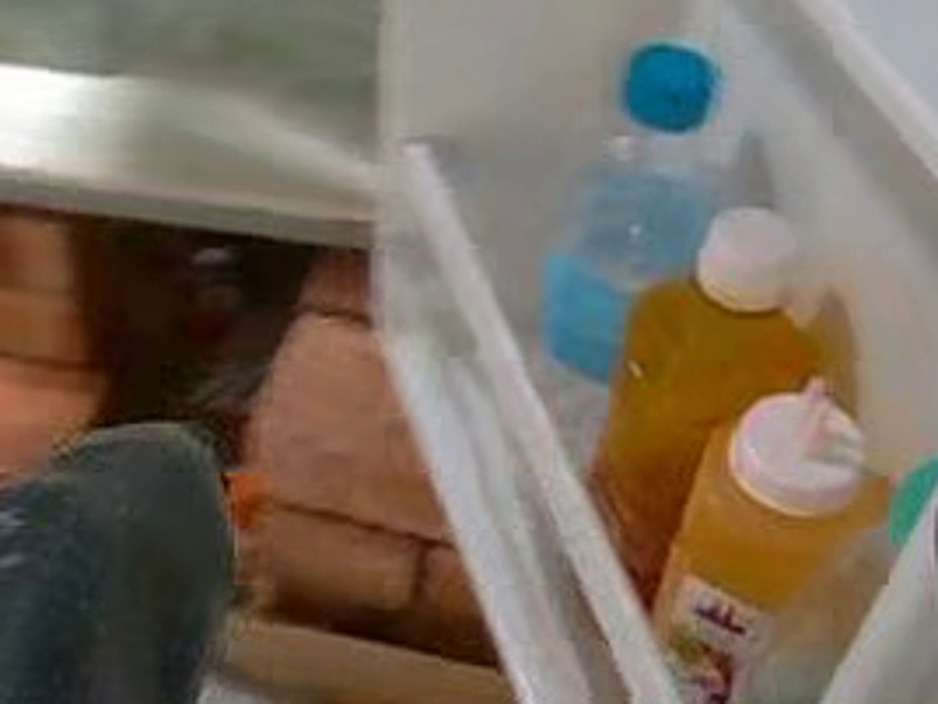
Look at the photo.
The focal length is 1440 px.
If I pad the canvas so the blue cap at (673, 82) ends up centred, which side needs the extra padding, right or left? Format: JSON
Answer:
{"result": "right"}
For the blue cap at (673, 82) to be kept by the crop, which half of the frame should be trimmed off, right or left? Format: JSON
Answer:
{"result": "left"}
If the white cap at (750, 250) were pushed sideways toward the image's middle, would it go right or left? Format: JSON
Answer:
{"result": "left"}
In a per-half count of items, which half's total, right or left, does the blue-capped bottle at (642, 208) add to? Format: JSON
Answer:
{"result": "right"}
